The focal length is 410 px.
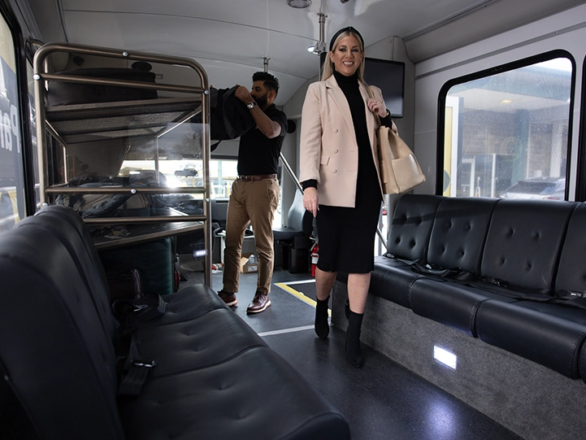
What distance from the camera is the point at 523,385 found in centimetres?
170

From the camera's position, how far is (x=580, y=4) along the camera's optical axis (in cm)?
247

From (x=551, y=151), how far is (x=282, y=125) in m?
1.95

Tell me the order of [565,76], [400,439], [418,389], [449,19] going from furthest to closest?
1. [449,19]
2. [565,76]
3. [418,389]
4. [400,439]

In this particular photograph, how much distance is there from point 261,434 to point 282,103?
5.74 metres

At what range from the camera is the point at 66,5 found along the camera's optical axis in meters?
3.14

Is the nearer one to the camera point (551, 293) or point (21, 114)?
point (551, 293)

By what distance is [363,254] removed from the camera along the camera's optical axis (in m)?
2.32

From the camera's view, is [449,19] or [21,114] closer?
[21,114]

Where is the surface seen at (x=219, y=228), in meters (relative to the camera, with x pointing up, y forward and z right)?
(-0.12, 5.31, -0.95)

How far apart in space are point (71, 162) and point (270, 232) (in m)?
1.55

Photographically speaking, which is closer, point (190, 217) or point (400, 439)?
point (400, 439)

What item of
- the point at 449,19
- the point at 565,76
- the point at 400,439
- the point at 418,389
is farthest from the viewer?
the point at 449,19

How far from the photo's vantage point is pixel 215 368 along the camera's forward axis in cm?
131

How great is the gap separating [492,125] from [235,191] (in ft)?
7.04

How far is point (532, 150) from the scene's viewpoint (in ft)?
9.52

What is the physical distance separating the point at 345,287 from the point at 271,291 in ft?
4.47

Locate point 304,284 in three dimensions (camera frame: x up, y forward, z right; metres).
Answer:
(-0.70, 4.44, 0.13)

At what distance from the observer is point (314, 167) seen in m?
2.28

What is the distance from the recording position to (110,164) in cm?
239

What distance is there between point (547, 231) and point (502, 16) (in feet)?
5.49

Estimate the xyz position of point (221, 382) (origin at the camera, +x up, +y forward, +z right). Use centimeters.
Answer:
(-49, 123, -21)

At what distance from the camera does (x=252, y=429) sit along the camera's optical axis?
0.96m
